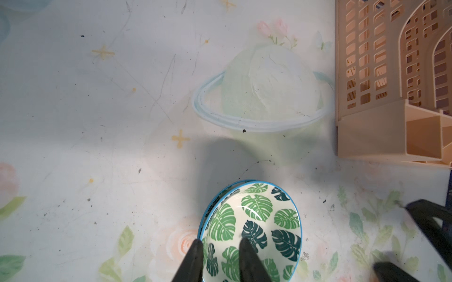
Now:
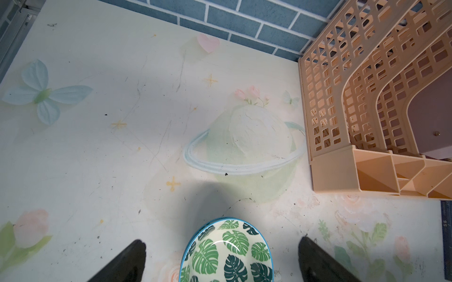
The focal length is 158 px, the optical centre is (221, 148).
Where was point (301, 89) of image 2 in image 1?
[336, 32]
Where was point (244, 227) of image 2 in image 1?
[273, 192]
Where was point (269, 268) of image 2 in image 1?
[297, 237]
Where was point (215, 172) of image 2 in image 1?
[231, 127]
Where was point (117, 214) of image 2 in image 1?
[111, 172]
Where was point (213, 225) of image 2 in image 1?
[239, 188]
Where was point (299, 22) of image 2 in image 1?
out of view
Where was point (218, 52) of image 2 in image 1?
out of view
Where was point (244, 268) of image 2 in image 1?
[264, 235]
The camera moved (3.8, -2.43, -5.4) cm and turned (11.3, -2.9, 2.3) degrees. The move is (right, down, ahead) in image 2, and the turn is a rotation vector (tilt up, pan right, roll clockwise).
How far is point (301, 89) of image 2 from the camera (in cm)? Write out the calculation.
In image 1: (336, 32)
Lens distortion: small, but non-square pixels can throw off triangulation
Depth by eye ≈ 39.1 cm
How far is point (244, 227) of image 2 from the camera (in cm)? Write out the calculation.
In image 1: (273, 192)
Lens distortion: small, but non-square pixels can throw off triangulation
Depth by eye ≈ 21.9 cm
